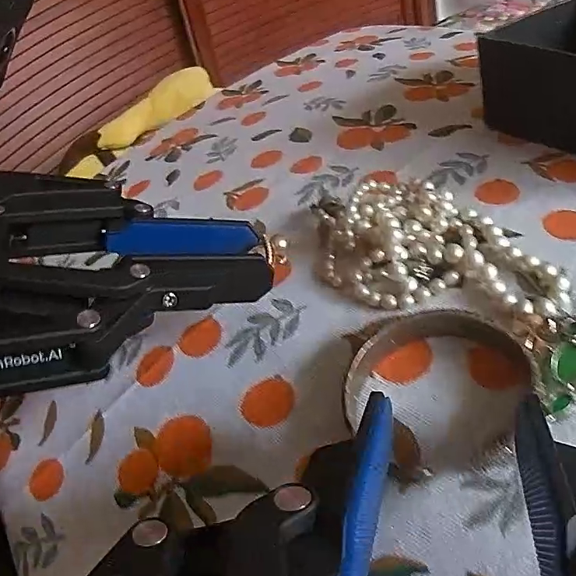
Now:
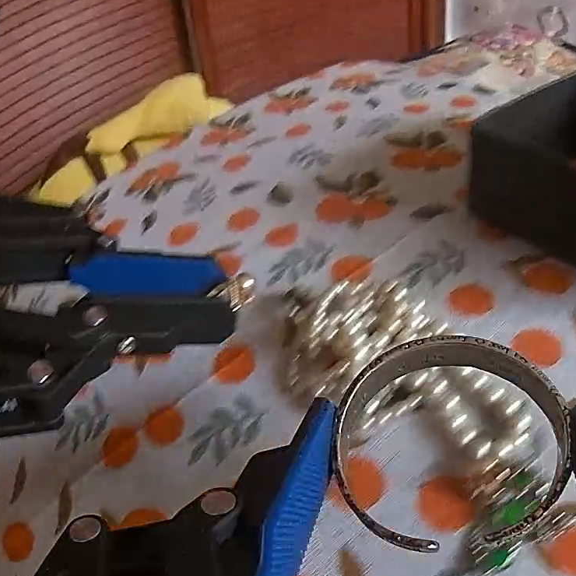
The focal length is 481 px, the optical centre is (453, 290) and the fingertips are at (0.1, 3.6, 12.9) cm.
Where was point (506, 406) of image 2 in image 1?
[546, 270]
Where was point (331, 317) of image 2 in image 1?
[363, 211]
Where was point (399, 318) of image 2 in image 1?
[429, 208]
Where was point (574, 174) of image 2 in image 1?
out of view
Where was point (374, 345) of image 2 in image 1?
[407, 231]
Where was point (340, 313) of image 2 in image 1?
[371, 206]
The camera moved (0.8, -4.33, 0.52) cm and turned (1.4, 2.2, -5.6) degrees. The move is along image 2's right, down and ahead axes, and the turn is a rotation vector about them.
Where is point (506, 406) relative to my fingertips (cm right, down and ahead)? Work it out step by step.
Same point in image 1: (546, 270)
Lens distortion: small
Without the rotation = (546, 270) rotated by (-1.4, -2.2, 5.6) degrees = (528, 290)
Parallax in y = 290 - 406 = -116 px
Pixels from centre = 290 - 290 = 0 px
Depth = (focal length * move down - pixels from centre * move ahead) / parallax = (481 * (-4.33) - 0 * 0.52) / (-116) = (-2082.73 - 0) / (-116) = -2082.73 / (-116) = 18.0 cm
Right of the camera = (x - centre x) * depth / focal length = (506 - 453) * 18.0 / 481 = 2.0 cm
Down from the camera = (y - centre y) * depth / focal length = (406 - 290) * 18.0 / 481 = 4.3 cm
Offset = (right, down, depth) - fingertips = (2.0, 4.3, 18.0) - (0.1, 3.6, 12.9) = (1.9, 0.7, 5.1) cm
Is that point where the fingertips would close? no
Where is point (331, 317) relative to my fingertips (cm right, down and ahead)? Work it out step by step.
Same point in image 1: (363, 211)
Lens distortion: small
Without the rotation = (363, 211) rotated by (-1.4, -2.2, 5.6) degrees = (352, 213)
Parallax in y = 213 - 317 = -104 px
Pixels from centre = 213 - 290 = -77 px
Depth = (focal length * move down - pixels from centre * move ahead) / parallax = (481 * (-4.33) - (-77) * 0.52) / (-104) = (-2082.73 - (-40.04)) / (-104) = -2042.69 / (-104) = 19.6 cm
Right of the camera = (x - centre x) * depth / focal length = (331 - 453) * 19.6 / 481 = -5.0 cm
Down from the camera = (y - centre y) * depth / focal length = (317 - 290) * 19.6 / 481 = 1.1 cm
Offset = (right, down, depth) - fingertips = (-5.0, 1.1, 19.6) - (0.1, 3.6, 12.9) = (-5.1, -2.5, 6.7) cm
Is that point where the fingertips would close? no
